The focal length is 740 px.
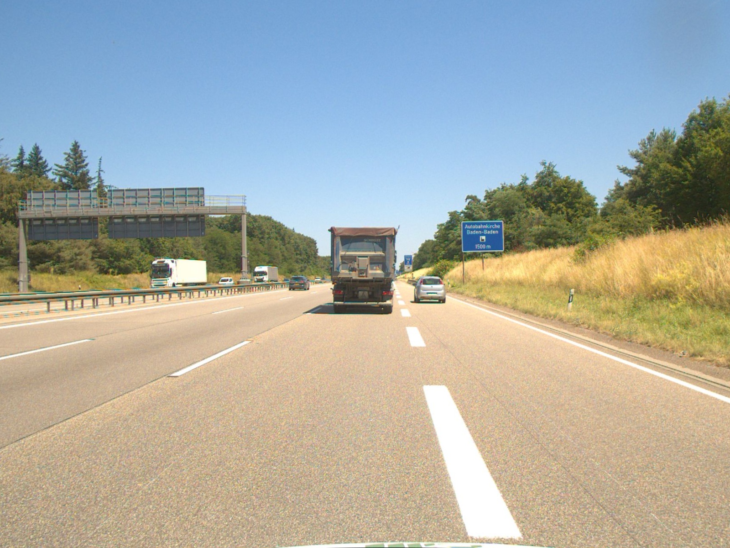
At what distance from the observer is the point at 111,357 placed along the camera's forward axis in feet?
45.7

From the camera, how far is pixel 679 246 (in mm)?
23438

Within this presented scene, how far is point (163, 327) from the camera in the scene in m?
22.4

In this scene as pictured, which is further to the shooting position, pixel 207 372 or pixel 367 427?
pixel 207 372

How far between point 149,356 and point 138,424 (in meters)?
6.52

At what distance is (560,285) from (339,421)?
89.9 feet

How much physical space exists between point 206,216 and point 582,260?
148ft

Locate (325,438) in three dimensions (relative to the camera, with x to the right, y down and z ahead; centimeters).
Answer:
(-37, 148, 696)

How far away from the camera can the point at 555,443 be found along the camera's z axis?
268 inches

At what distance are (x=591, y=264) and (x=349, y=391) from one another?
2307 cm

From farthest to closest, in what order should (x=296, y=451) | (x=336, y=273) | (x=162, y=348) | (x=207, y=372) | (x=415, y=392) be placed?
1. (x=336, y=273)
2. (x=162, y=348)
3. (x=207, y=372)
4. (x=415, y=392)
5. (x=296, y=451)

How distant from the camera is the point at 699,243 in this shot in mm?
21970

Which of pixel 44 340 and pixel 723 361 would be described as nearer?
pixel 723 361

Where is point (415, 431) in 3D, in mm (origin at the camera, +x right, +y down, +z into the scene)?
(502, 1500, 7353)

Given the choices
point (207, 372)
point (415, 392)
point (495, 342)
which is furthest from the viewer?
point (495, 342)

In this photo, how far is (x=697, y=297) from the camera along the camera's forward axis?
1823cm

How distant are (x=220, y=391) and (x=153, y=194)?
214 ft

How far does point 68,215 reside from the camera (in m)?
70.8

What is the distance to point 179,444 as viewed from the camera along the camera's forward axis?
6810 millimetres

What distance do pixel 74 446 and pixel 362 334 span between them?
1321 centimetres

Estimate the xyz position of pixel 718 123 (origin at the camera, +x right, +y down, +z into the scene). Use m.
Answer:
(27.19, -10.99, 55.93)

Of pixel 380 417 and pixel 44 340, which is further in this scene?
pixel 44 340

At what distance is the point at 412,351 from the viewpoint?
49.9 ft
